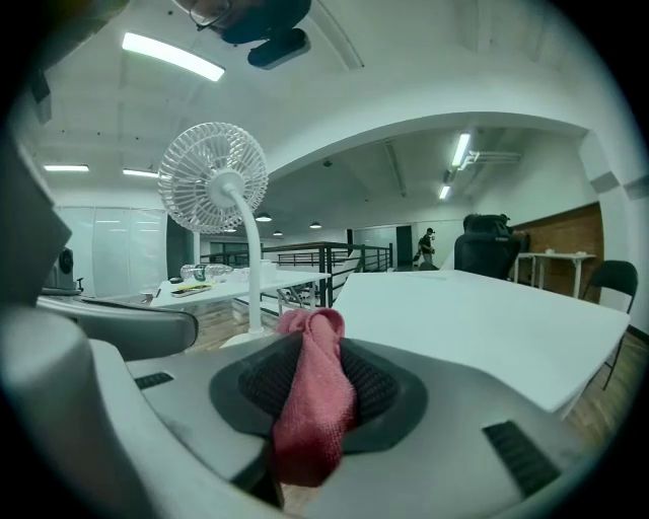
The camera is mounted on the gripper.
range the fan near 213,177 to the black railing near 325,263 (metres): 1.57
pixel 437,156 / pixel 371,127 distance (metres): 3.20
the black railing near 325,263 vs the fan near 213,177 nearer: fan
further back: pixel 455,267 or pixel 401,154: pixel 401,154
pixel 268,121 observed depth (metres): 2.10
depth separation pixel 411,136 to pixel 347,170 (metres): 1.47
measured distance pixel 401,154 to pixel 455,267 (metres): 3.72
